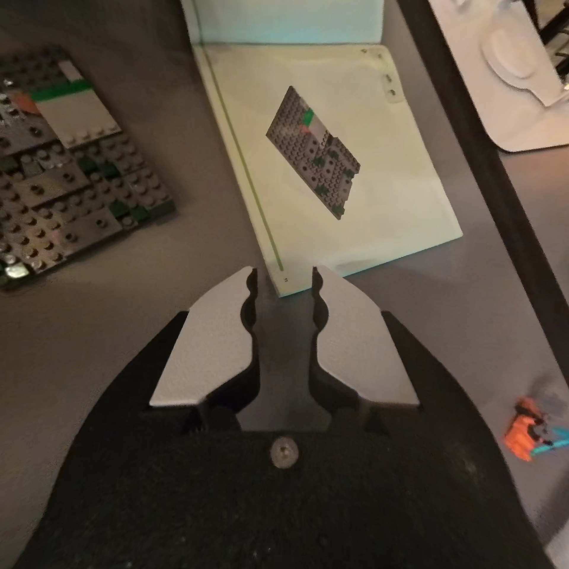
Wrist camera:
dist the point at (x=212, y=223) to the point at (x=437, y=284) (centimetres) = 18.1
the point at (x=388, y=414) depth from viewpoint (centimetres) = 6.0
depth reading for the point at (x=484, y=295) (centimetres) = 20.6
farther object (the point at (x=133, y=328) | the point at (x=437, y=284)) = point at (x=437, y=284)
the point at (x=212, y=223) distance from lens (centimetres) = 15.9
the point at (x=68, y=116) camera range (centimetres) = 14.2
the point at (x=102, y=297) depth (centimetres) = 13.5
